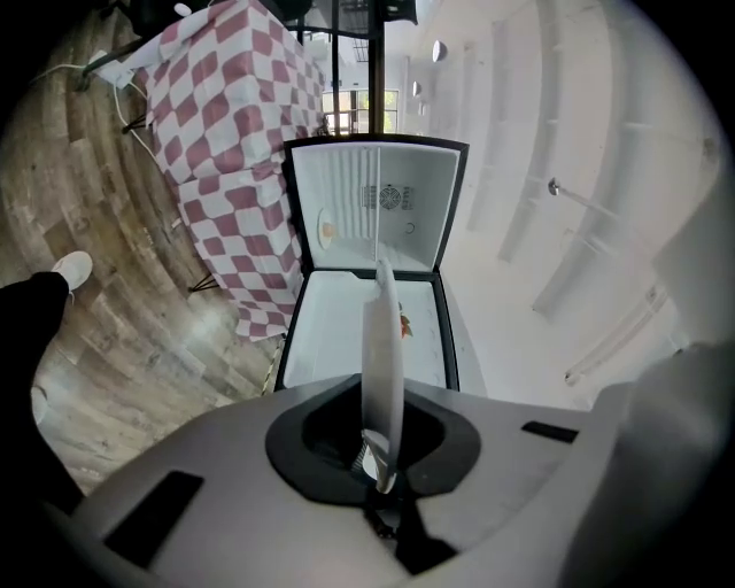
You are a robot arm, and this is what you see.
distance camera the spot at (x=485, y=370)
1647 millimeters
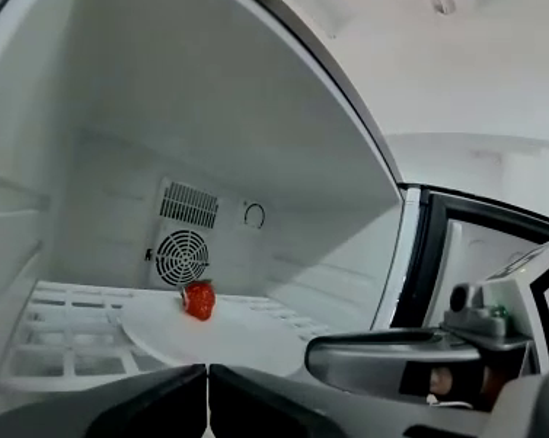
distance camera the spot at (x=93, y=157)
185 millimeters
